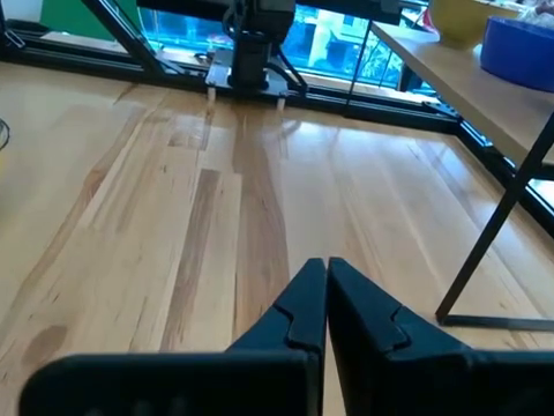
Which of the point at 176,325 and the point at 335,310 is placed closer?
the point at 335,310

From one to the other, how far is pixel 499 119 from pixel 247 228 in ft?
0.717

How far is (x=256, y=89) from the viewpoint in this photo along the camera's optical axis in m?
0.576

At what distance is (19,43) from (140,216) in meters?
0.404

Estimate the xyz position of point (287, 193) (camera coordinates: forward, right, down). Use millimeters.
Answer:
(400, 12, -15)

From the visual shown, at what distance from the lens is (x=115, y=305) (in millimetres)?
257

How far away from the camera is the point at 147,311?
258 mm

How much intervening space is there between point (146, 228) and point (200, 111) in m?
0.253

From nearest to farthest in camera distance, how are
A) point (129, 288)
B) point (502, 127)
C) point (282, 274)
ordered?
point (502, 127) < point (129, 288) < point (282, 274)

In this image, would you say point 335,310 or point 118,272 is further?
point 118,272

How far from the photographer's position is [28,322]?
238mm

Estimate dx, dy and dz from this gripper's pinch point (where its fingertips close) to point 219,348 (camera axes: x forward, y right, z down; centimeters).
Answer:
(13.6, -5.2, 7.2)

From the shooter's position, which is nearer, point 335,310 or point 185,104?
point 335,310

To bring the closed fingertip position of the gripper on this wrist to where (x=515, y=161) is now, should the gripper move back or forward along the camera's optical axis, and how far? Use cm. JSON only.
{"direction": "forward", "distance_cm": 11.3}

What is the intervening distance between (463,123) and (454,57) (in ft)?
0.764

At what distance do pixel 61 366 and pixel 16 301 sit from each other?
0.264 metres

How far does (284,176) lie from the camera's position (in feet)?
1.402

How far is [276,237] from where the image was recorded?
1.121 feet

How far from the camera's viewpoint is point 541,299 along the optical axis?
33.2cm

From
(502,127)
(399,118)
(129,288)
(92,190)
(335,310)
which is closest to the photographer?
(335,310)

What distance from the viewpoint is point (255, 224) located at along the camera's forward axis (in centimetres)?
35.0

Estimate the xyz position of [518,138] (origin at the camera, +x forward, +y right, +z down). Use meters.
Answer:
(0.231, 0.154, -0.045)

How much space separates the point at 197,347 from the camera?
242mm

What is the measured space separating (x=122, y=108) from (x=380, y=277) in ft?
1.268

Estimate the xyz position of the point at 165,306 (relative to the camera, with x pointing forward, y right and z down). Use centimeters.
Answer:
(26.4, -7.7, 6.8)

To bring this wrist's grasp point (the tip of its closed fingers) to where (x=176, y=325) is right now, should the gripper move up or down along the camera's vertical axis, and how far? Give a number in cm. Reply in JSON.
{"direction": "down", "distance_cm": 5.9}

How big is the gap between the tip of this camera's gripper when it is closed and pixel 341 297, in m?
0.028
